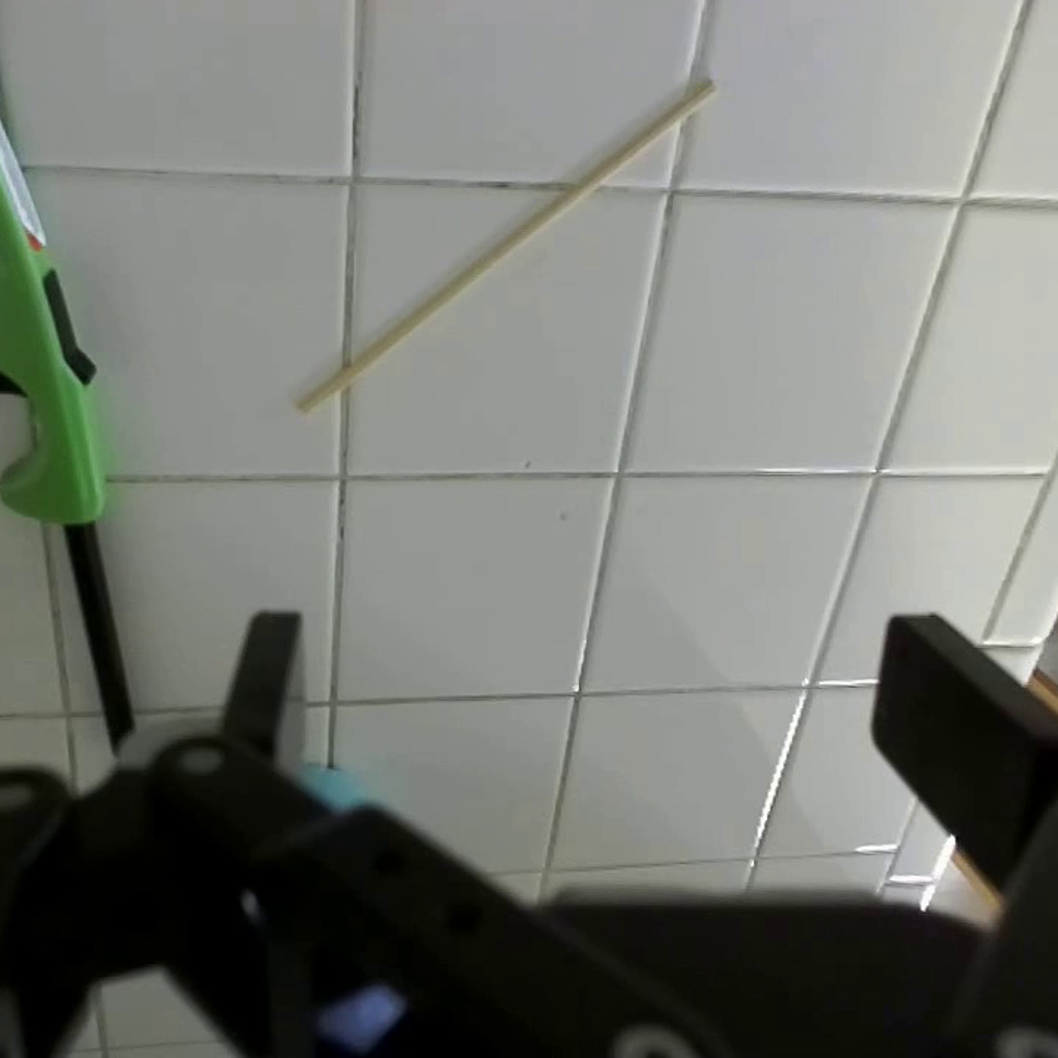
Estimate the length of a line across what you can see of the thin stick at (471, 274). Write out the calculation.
Real span ≈ 18.1 cm
Edge pixels: (301, 410), (712, 83)
Span in the image = √((712 - 301)² + (410 - 83)²) = 525 px
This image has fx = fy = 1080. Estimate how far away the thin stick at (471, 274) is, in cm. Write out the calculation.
Distance = focal length · real span / span in the image = 1080 · 18.1 / 525 = 37.2 cm
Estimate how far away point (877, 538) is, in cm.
46.8
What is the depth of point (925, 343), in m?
0.423
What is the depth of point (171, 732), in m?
0.468
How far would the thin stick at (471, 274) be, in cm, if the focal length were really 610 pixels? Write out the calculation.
Distance = focal length · real span / span in the image = 610 · 18.1 / 525 = 21.0 cm
